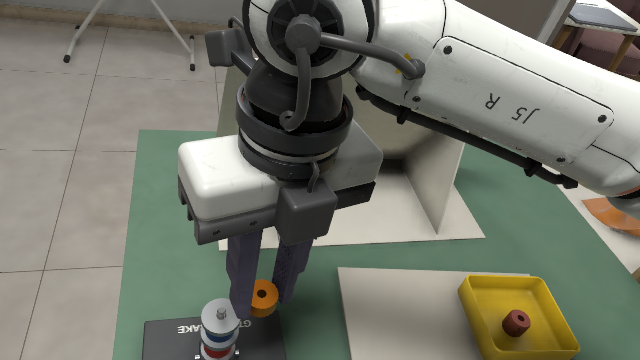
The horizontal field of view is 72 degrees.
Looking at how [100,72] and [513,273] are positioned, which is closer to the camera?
[513,273]

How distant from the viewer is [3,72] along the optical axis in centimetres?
212.8

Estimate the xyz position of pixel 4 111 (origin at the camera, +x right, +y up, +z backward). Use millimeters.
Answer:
(-1376, 299, -1931)

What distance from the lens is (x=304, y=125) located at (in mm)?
240

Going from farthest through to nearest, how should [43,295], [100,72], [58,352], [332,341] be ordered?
1. [100,72]
2. [43,295]
3. [58,352]
4. [332,341]

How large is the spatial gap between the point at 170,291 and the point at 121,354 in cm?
8.8

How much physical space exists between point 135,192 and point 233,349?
304 millimetres

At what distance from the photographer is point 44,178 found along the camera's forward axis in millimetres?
1704

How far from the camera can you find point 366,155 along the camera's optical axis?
0.966ft

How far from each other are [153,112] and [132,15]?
2.897ft

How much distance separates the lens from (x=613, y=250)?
2.485 feet

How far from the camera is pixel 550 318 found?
0.594 metres

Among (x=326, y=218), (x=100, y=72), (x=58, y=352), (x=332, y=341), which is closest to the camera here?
(x=326, y=218)

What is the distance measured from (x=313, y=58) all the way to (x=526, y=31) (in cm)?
178.9

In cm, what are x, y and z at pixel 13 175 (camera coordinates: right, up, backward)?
(-116.6, 1.7, -168.4)

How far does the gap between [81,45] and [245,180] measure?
262.9cm

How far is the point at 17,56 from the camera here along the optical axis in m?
2.244

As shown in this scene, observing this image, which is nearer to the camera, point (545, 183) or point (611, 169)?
point (611, 169)

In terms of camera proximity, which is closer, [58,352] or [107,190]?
[58,352]

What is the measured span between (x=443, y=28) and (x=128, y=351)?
455 mm

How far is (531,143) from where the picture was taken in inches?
9.32

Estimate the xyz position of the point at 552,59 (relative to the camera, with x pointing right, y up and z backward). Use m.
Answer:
(0.115, 0.060, -0.220)

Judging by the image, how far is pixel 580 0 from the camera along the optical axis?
2.293m
